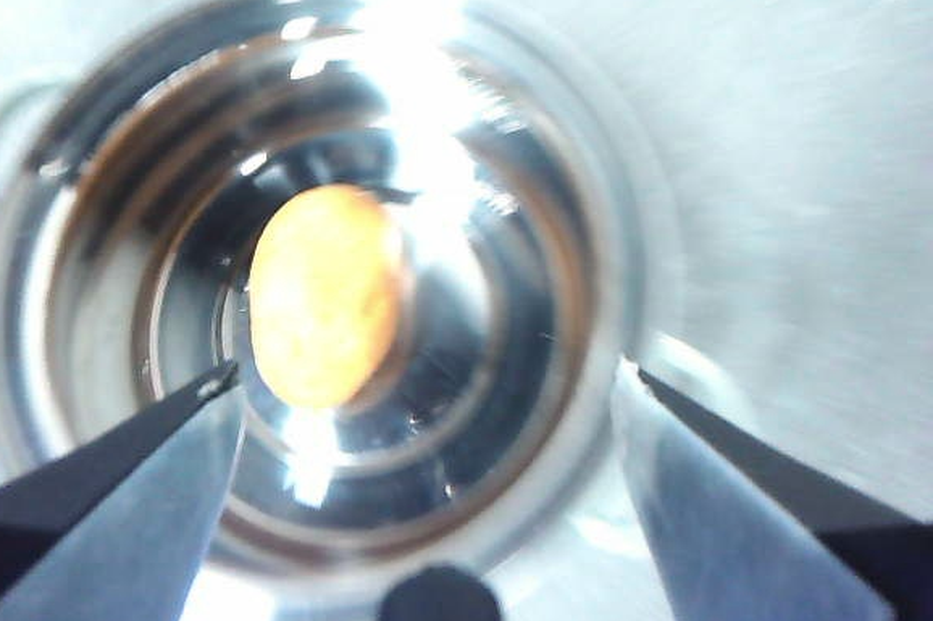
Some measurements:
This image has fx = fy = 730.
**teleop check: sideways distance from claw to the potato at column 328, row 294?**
left by 1.4 inches

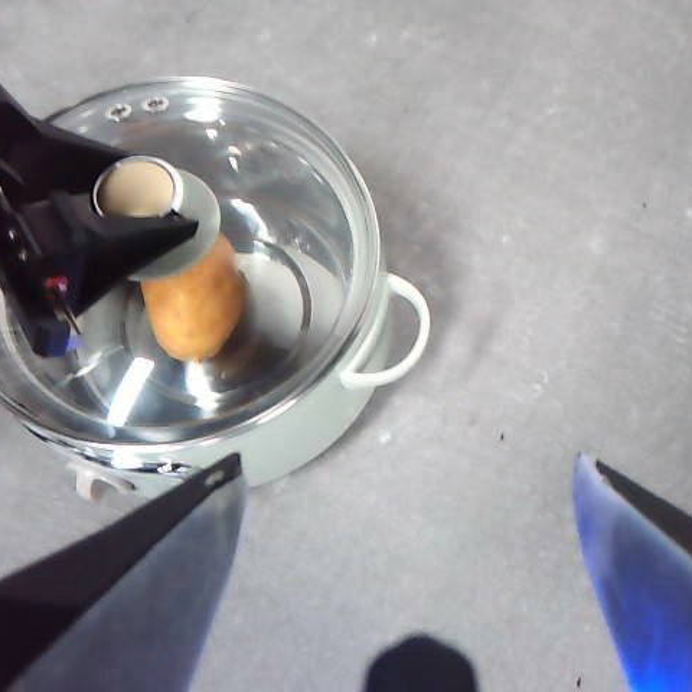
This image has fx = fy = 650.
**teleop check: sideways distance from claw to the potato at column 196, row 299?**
left by 5.1 inches

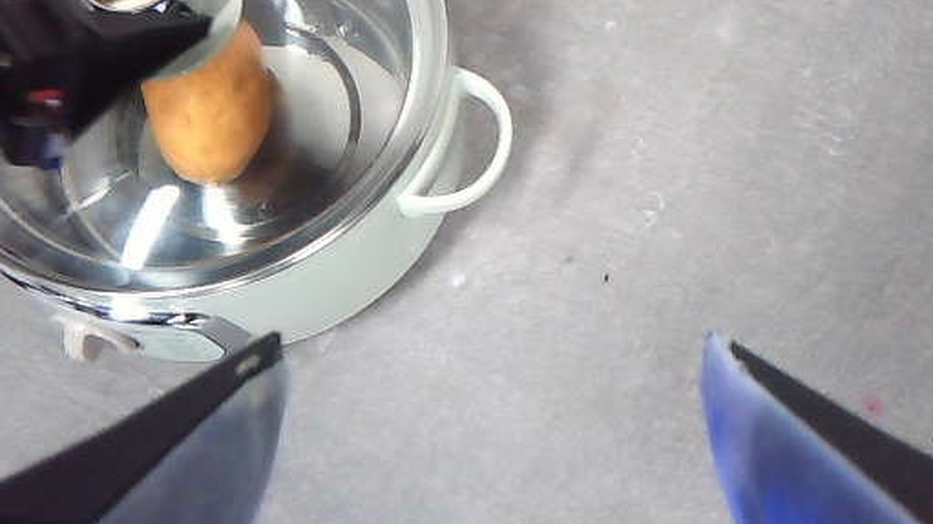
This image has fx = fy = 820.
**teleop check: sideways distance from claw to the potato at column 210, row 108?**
left by 5.3 inches

